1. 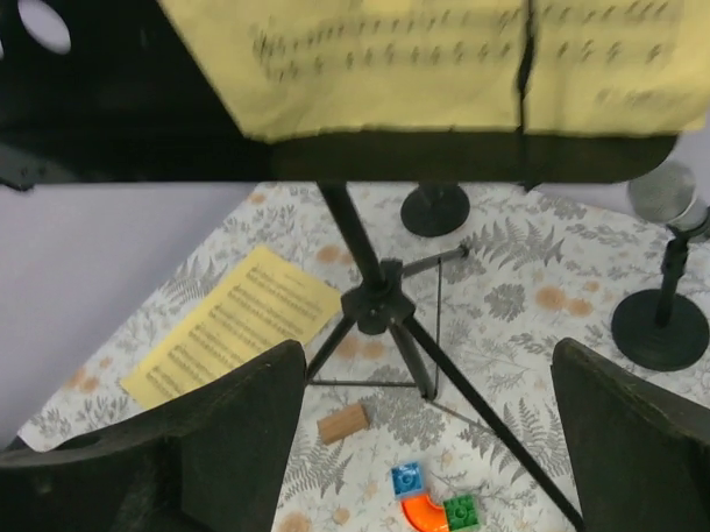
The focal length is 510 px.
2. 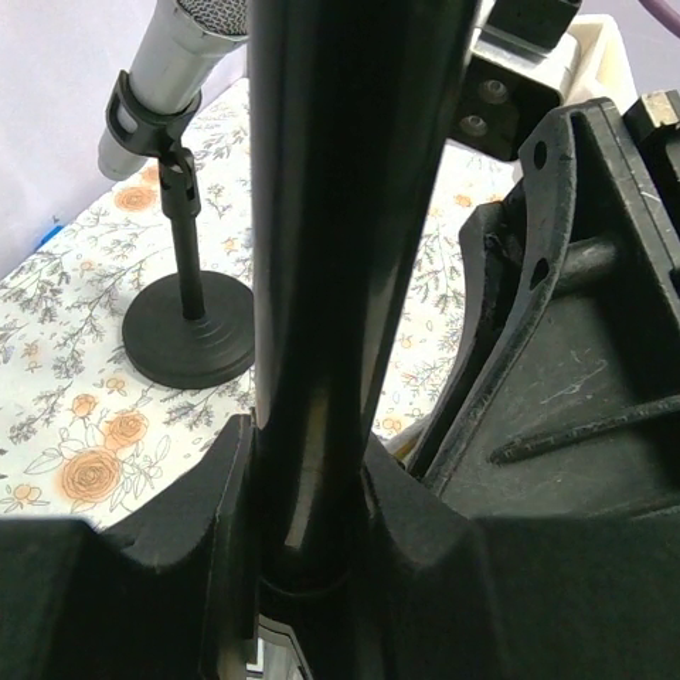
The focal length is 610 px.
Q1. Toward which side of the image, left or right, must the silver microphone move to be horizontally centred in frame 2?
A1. right

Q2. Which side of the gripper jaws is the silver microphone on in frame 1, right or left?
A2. right

